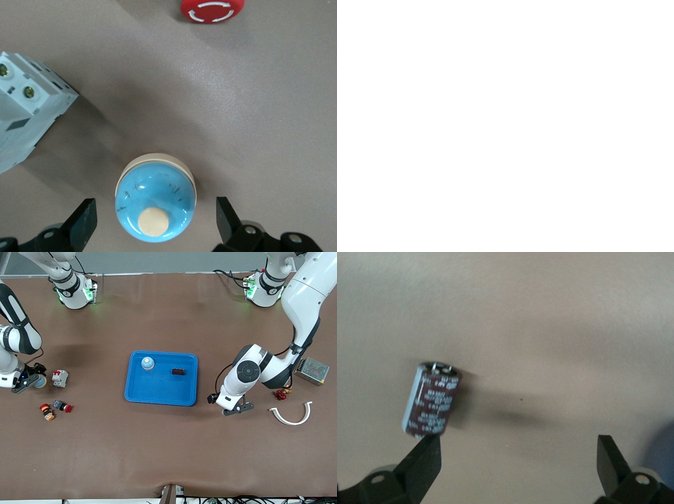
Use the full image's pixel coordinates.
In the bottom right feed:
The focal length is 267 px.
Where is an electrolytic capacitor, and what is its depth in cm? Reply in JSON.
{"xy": [432, 399], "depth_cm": 17.1}
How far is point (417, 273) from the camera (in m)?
0.185
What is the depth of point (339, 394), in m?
0.199
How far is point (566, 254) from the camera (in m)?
0.185
